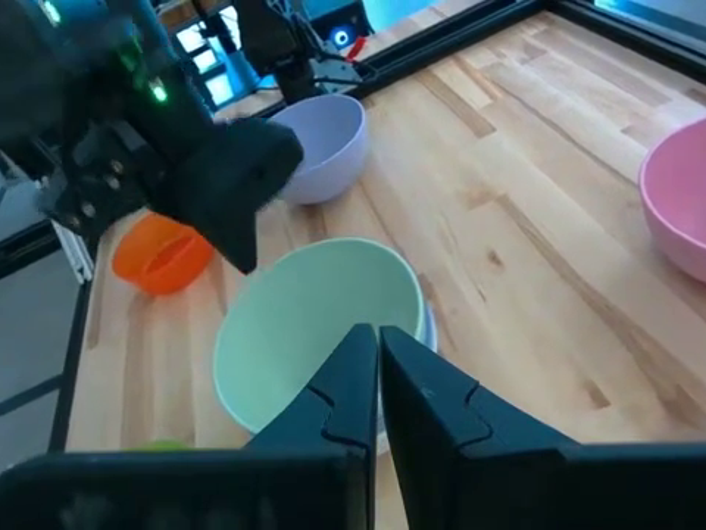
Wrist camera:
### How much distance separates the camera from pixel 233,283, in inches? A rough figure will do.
It's roughly 21 in from the lens.

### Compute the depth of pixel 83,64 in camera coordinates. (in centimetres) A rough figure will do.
It's about 19 cm away.

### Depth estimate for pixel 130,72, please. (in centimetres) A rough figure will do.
It's roughly 24 cm from the lens.

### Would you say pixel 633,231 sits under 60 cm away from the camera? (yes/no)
yes

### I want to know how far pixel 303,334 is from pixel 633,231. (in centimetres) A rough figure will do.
29 cm or so.

